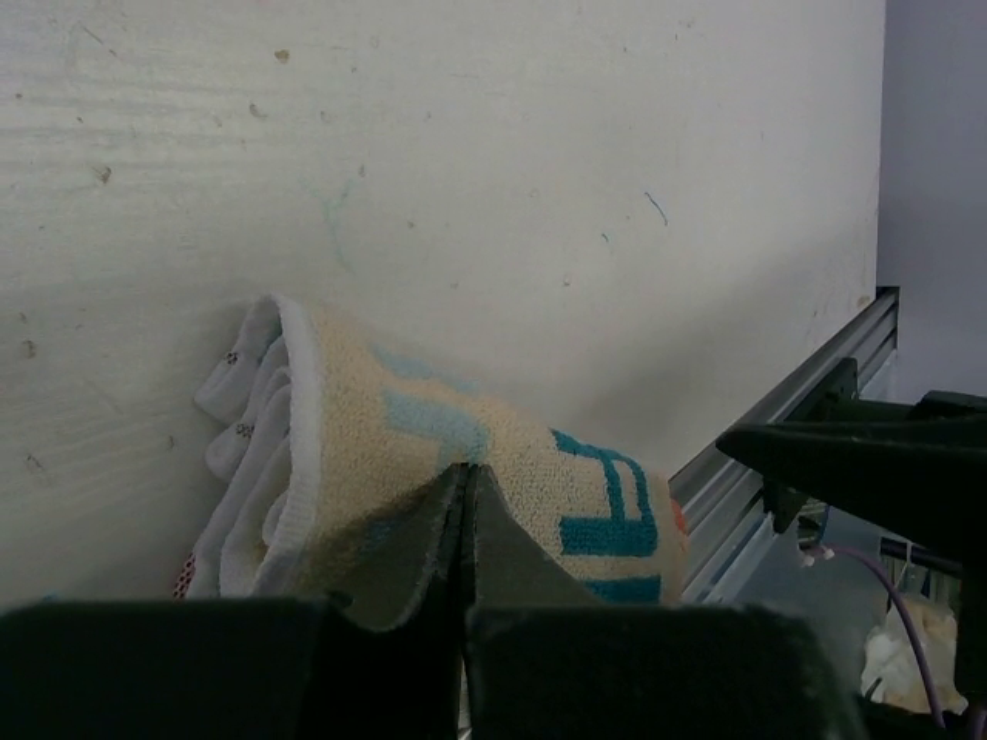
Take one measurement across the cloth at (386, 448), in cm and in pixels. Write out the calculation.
Physical size ≈ 10.8 cm
Edges: (212, 446), (618, 451)
Size in pixels = √((618 − 212)² + (451 − 446)²) = 406 px
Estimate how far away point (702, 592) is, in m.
0.338
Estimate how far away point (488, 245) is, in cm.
19.5
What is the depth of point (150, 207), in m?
0.122
